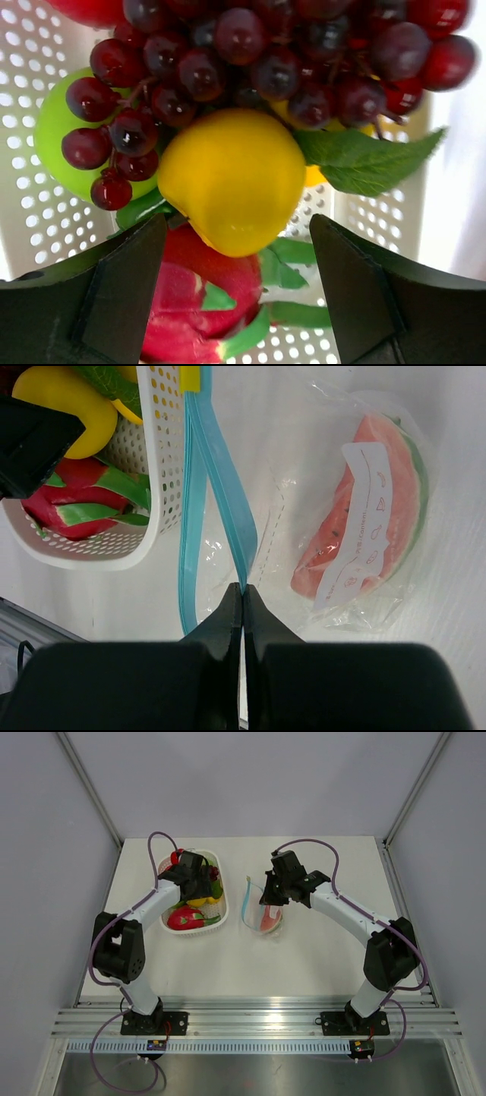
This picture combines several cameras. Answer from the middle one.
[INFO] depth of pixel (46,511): 28.8 cm
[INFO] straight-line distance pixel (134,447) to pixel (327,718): 35.4 cm
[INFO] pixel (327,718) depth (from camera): 2.9 cm
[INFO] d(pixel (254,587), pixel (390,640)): 19.6 cm
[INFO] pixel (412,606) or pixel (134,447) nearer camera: pixel (412,606)
